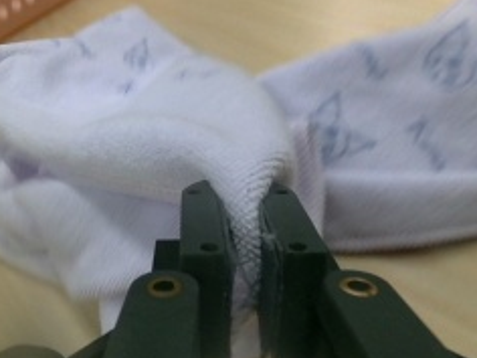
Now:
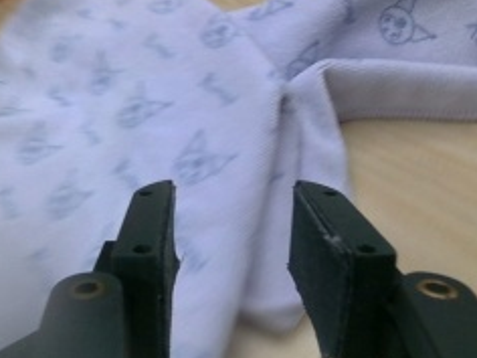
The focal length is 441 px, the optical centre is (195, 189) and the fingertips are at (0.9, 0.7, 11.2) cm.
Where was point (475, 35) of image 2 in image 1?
[419, 138]
